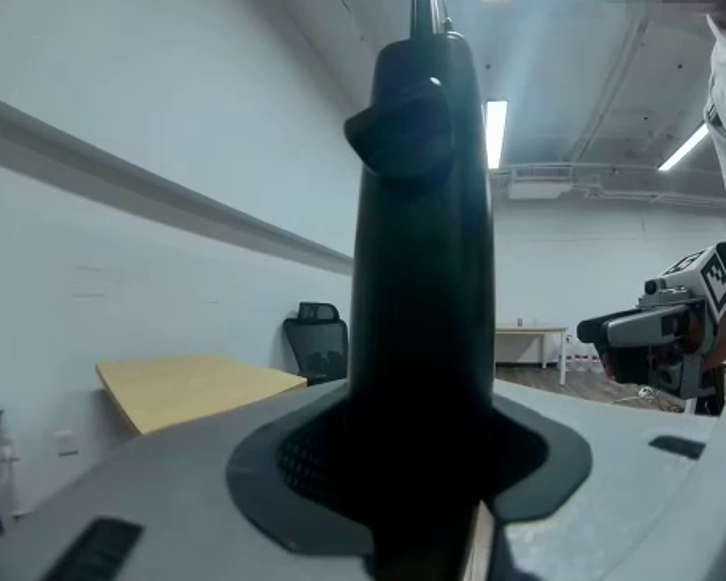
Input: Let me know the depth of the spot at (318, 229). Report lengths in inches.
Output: 81.4
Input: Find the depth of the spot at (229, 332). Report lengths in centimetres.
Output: 141.4
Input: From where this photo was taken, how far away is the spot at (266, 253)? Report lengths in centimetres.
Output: 164.4
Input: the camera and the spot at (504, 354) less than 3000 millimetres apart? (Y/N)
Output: N
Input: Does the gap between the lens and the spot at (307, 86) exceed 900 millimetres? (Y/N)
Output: Y
